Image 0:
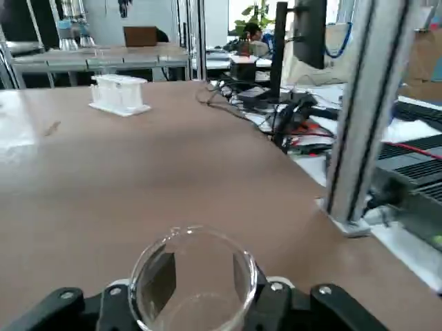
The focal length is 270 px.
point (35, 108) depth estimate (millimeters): 933
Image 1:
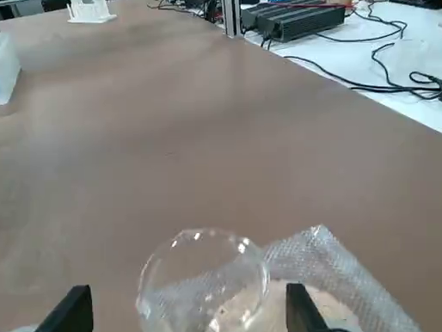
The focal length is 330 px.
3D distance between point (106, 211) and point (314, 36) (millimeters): 804
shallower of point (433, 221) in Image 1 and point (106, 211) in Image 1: point (433, 221) in Image 1
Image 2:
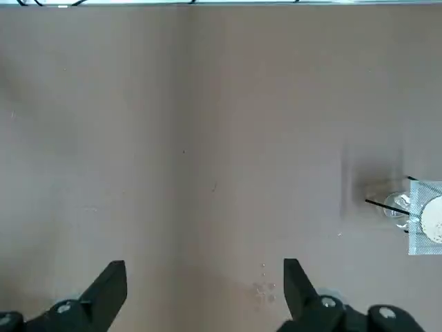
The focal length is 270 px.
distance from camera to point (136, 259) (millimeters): 578
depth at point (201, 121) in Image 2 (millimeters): 560
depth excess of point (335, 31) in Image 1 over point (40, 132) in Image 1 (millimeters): 345
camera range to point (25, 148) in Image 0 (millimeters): 610
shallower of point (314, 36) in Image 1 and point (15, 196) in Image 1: point (15, 196) in Image 1
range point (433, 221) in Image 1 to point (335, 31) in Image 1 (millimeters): 767
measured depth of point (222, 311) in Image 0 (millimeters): 168
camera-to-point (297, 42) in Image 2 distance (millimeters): 550
